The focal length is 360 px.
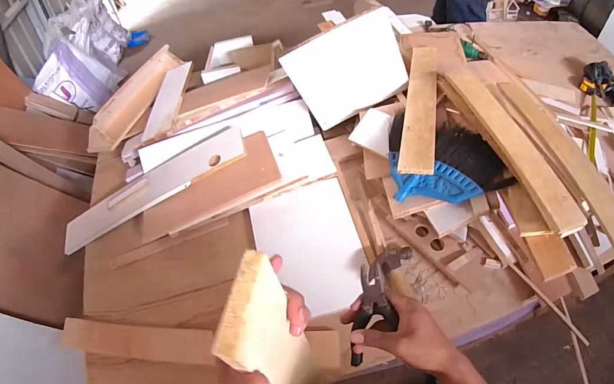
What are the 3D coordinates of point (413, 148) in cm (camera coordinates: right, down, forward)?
(23.8, -9.9, 79.4)

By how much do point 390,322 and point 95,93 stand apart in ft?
7.491

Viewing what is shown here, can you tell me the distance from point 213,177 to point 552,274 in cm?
79.8

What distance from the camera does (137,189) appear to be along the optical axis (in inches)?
37.59

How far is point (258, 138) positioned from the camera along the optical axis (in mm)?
979

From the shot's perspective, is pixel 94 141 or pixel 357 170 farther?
pixel 94 141

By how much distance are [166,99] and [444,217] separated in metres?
0.916

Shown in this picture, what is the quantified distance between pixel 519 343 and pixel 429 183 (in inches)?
35.64

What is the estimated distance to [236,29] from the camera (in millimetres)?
2739

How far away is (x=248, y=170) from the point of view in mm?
894

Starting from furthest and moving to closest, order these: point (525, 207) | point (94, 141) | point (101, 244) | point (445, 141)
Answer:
point (94, 141) > point (101, 244) > point (445, 141) > point (525, 207)

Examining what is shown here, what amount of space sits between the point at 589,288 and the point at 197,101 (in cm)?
121.5

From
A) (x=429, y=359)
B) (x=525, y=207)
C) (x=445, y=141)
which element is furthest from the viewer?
(x=445, y=141)

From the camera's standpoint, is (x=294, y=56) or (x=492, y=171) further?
(x=294, y=56)

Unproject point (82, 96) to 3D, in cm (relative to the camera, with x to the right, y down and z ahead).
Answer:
(-144.6, -62.1, 194.1)

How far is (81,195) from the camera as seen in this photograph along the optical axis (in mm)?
1467

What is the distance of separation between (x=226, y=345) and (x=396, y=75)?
0.897m

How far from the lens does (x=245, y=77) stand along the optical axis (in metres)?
1.130

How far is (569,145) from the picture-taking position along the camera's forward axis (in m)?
0.876

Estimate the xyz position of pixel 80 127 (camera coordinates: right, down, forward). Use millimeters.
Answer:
(-1387, -404, 1880)

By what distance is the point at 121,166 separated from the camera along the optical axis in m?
1.048

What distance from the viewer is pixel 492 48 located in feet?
4.116

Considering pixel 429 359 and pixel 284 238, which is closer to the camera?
pixel 429 359
